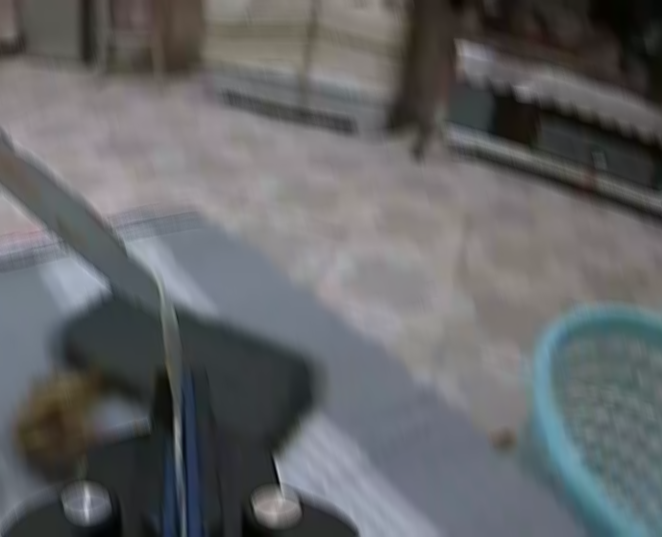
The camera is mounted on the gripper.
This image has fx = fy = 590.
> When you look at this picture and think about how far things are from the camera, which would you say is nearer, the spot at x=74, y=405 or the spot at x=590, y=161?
The spot at x=74, y=405
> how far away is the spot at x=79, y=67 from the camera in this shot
2.47 m
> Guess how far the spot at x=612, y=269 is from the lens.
1.64 m
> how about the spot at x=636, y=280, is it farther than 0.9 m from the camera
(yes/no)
Yes
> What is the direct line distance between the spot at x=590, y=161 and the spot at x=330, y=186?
1.02 m
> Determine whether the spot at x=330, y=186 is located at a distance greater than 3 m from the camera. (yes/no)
No
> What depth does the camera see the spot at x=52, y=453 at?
0.26 m
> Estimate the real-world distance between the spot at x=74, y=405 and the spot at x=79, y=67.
2.63 m
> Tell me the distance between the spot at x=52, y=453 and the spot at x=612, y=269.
1.70 m
